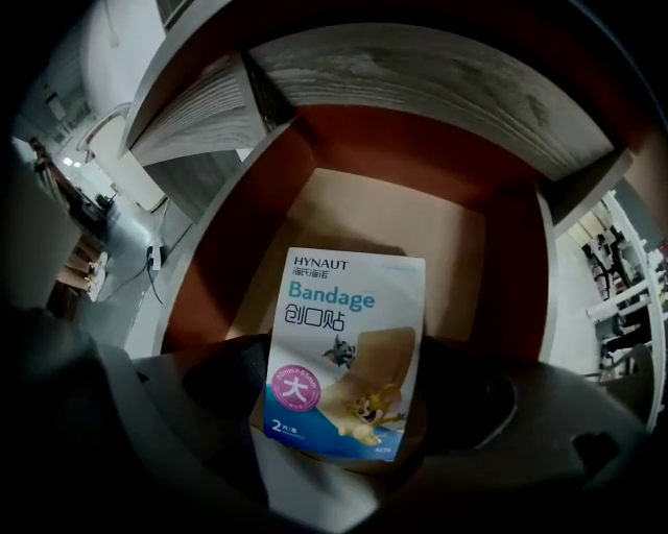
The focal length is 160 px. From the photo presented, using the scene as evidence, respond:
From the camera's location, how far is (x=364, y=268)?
83 millimetres

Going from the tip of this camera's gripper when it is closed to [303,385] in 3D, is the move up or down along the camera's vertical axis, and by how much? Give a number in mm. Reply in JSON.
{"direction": "down", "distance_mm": 23}

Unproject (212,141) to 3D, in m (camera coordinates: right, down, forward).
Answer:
(-0.121, -0.118, 0.106)

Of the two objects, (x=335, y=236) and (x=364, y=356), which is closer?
(x=364, y=356)

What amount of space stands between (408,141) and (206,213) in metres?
0.13

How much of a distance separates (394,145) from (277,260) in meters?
0.12

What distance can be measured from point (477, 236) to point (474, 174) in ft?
0.16

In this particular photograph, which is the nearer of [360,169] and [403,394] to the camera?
[403,394]

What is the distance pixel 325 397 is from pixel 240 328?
8.0 centimetres

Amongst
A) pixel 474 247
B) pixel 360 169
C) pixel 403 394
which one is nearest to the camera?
pixel 403 394

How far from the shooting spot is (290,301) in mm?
97

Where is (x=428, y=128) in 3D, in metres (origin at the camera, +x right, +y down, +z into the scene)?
(0.054, -0.079, 0.068)

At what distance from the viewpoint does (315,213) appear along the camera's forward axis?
123 mm

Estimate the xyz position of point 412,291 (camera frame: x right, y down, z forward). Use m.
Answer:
(0.049, 0.018, 0.095)

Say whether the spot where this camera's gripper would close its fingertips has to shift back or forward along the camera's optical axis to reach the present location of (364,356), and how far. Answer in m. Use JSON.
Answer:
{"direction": "back", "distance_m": 0.020}

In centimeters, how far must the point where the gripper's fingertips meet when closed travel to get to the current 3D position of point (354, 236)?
7.6

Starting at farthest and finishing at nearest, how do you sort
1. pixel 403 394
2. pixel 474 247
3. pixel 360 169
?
pixel 360 169, pixel 474 247, pixel 403 394

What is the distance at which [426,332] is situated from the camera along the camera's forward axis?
0.09 metres

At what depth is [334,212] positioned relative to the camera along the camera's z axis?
0.397ft

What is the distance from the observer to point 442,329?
0.09 meters

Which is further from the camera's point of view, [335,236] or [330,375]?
[335,236]

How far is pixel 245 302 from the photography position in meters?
0.11

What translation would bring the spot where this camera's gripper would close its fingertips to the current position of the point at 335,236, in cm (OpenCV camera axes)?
(0.6, -7.3, 0.9)

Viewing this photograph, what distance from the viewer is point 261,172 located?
0.288ft

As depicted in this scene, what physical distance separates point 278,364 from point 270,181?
12.2cm

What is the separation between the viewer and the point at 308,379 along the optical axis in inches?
3.27

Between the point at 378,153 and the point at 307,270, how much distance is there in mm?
100
